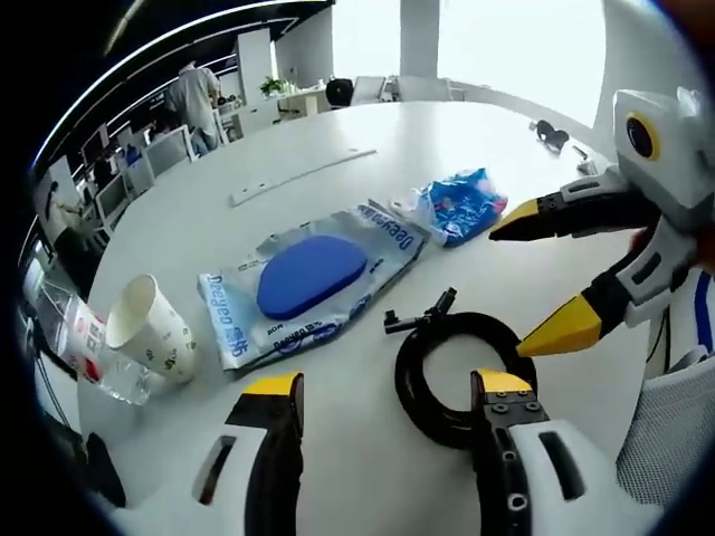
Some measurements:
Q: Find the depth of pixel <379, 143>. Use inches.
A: 18.4 inches
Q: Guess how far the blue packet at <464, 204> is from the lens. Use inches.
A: 10.7 inches
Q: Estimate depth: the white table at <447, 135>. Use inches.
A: 20.8 inches
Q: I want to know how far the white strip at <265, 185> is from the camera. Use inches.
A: 14.0 inches
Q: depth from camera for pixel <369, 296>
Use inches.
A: 7.6 inches
